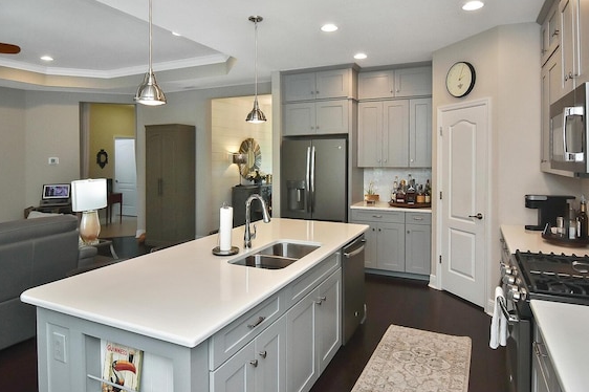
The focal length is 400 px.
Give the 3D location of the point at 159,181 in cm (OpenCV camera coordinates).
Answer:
(-230, -24, 677)

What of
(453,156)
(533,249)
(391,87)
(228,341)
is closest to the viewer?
(228,341)

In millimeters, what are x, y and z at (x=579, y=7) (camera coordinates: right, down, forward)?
(1457, -963, 2030)

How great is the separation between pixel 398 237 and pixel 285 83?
8.39 ft

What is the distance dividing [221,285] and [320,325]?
0.94 metres

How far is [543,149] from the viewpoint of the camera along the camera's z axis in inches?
132

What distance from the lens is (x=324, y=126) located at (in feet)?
17.1

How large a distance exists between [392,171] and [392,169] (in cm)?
3

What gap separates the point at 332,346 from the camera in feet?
9.16

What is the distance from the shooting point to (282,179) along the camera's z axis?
5439 millimetres

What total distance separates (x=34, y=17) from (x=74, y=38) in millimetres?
734

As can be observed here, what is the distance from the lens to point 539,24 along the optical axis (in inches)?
138

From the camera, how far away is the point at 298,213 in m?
5.37

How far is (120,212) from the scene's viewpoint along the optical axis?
399 inches

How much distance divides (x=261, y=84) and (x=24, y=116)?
174 inches

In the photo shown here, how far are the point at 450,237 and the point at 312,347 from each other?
256 cm

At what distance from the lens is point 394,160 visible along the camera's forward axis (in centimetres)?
510

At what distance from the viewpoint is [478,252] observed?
3943 millimetres

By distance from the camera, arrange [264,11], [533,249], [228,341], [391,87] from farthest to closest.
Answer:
[391,87], [264,11], [533,249], [228,341]

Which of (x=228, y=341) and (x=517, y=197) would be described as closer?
(x=228, y=341)

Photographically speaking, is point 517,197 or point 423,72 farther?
point 423,72

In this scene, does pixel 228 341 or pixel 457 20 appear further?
pixel 457 20

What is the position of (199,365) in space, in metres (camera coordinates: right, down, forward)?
(-0.33, 0.59, 1.38)
